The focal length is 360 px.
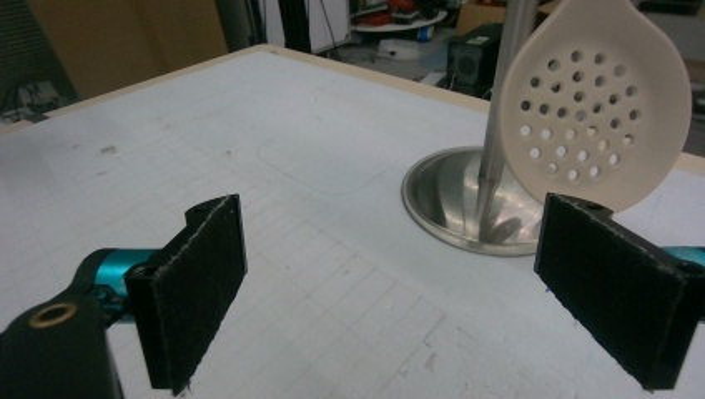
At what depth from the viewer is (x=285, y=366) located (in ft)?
0.679

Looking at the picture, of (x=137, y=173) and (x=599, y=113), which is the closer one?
(x=599, y=113)

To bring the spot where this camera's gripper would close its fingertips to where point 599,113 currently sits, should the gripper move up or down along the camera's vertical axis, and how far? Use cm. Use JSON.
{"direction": "up", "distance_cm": 5.0}

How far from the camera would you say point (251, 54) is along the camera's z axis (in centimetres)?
68.3

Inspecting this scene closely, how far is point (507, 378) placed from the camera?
7.55 inches

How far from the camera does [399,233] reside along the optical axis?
11.12 inches

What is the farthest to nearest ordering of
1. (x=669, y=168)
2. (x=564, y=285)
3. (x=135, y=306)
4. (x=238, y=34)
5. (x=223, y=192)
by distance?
(x=238, y=34) > (x=223, y=192) > (x=669, y=168) > (x=564, y=285) > (x=135, y=306)

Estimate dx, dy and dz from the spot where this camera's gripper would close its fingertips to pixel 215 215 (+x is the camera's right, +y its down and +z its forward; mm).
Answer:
(-40, -3, -31)

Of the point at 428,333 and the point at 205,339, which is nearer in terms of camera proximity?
the point at 205,339

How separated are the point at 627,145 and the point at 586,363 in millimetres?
118

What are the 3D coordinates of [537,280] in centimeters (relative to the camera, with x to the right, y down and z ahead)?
(12.3, 5.4, 23.8)

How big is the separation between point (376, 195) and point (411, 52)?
2.373 m

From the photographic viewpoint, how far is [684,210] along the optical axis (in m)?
0.275

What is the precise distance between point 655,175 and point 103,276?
223 millimetres

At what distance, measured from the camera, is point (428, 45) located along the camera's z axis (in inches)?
101.91

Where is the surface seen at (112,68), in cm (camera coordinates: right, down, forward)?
(-110.3, -59.8, 164.9)

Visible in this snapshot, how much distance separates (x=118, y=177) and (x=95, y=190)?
0.026 m

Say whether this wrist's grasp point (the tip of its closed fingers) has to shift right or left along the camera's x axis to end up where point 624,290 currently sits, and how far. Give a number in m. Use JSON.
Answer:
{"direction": "right", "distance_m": 0.044}

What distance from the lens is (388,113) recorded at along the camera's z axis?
1.464 ft

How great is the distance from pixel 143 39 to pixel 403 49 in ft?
5.119

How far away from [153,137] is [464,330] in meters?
0.423

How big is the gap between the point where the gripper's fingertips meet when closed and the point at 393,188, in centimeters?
21.8

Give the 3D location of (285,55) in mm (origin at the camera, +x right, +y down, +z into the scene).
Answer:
(-135, -288, 725)

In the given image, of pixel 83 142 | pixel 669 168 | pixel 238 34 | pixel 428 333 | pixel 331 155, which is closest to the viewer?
pixel 669 168

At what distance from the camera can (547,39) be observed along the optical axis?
174 millimetres

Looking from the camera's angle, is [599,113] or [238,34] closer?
[599,113]

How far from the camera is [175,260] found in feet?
0.215
